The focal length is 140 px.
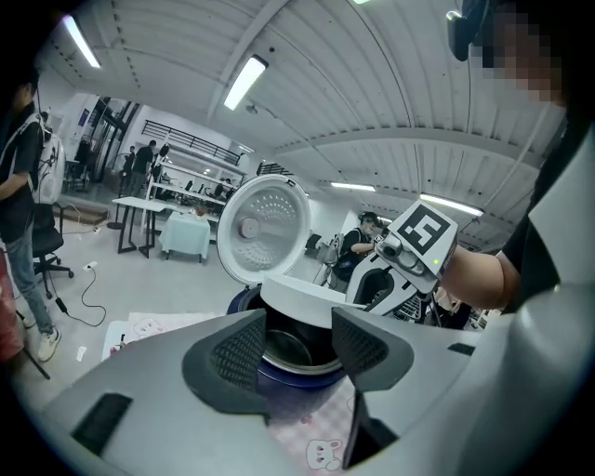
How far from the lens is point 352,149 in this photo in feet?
7.796

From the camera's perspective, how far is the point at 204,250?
6.580ft

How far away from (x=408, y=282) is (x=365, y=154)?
121.70 inches

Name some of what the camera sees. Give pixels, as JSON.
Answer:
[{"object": "dark blue rice cooker", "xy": [306, 379]}, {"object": "metal inner pot", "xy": [290, 350]}]

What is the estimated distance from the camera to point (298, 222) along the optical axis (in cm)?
40.4

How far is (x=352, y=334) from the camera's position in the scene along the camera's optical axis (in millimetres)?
67

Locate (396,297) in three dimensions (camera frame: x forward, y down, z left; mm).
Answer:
(159, 76, -134)

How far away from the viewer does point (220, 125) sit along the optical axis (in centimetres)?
250.1

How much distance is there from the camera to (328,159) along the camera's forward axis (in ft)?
10.143

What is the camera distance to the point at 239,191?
0.761 feet

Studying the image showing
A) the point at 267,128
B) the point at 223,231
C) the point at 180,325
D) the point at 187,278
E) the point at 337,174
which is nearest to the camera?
the point at 223,231

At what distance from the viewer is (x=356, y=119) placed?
1.614m

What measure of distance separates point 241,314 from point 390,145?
2881mm

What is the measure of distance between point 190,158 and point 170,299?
278.1cm

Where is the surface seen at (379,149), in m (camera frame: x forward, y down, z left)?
(2.041, -1.642, -1.481)

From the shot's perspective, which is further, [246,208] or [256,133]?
[256,133]

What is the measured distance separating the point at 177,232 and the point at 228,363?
234.3 centimetres

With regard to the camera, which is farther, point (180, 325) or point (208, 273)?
point (208, 273)
